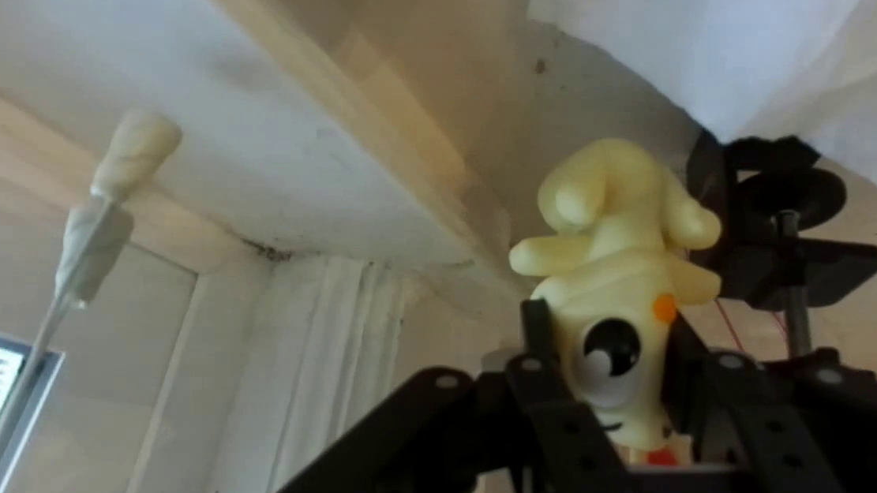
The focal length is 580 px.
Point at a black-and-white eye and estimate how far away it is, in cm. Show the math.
Location: (606, 358)
Edge pixels: (604, 407), (609, 319)
Apparent size = √((609 − 604)² + (407 − 319)²) = 88 px
True size ≈ 2.3 cm
Distance from the camera = focal length × true size / apparent size = 580 × 2.3 / 88 = 15.2 cm
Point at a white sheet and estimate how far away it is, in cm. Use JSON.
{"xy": [837, 58], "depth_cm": 13.7}
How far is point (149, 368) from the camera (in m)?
0.190
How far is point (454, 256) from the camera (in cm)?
21.7
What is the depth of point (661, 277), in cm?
15.3
